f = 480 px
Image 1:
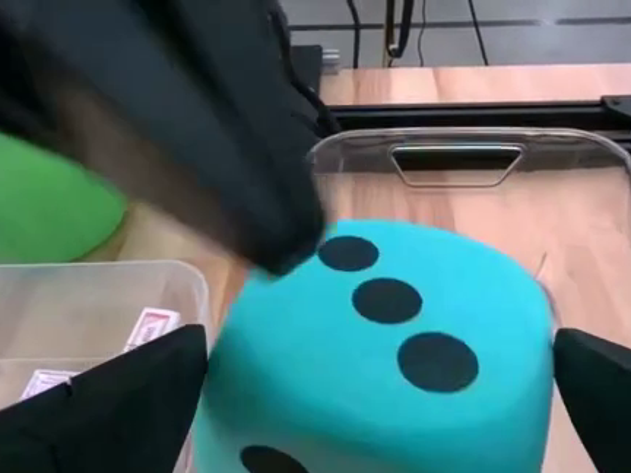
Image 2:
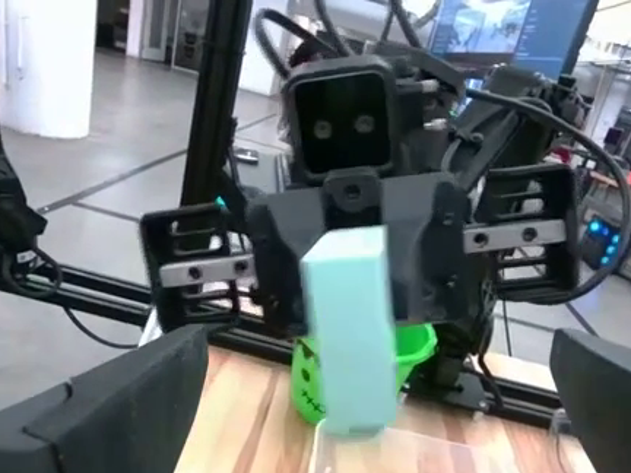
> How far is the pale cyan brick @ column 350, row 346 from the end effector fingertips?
About 1.6 cm
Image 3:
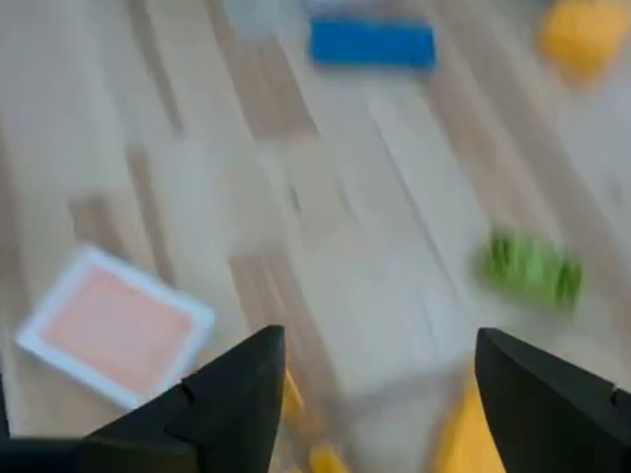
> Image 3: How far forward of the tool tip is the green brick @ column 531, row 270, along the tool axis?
About 18.0 cm
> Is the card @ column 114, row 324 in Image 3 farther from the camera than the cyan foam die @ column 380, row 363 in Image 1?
Yes
